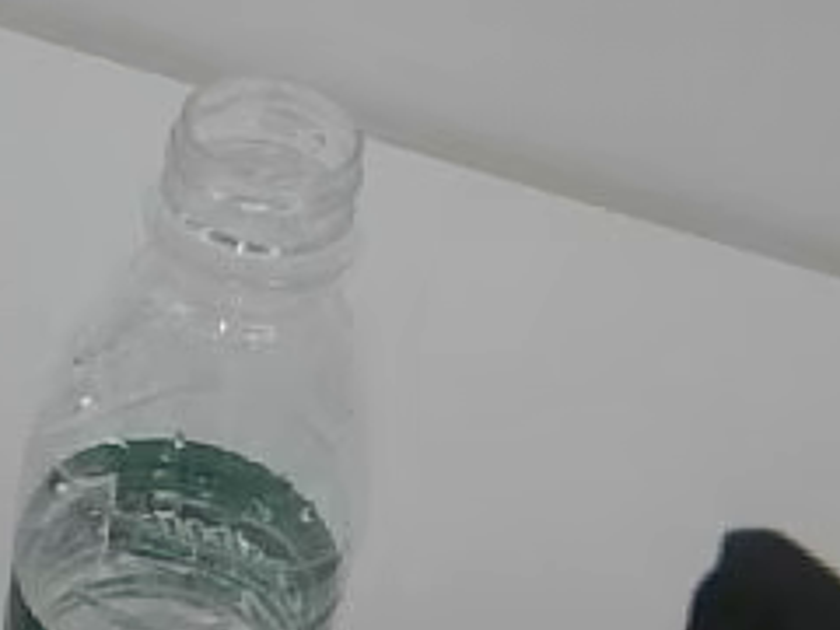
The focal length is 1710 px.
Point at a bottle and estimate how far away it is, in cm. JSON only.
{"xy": [190, 456], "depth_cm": 27.3}
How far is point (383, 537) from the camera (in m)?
0.432
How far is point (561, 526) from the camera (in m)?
0.445
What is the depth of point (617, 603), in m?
0.427
